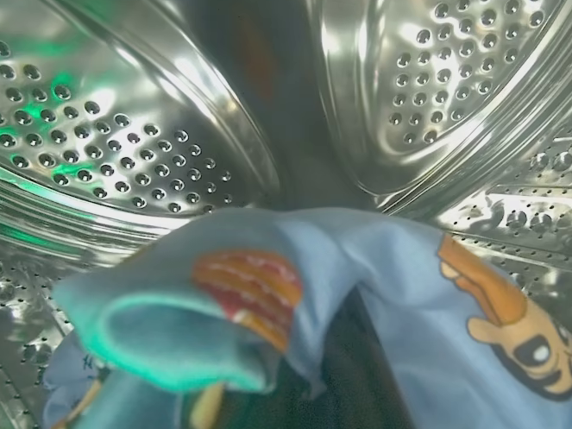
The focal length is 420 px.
Point (x=536, y=103) sits 22.1 cm from the camera.
The depth of point (x=562, y=89) is 21.1 cm.
Comparing point (x=468, y=10) and point (x=111, y=200), the more distant object is point (x=111, y=200).
The image puts point (x=169, y=59) at a depth of 22.9 cm.
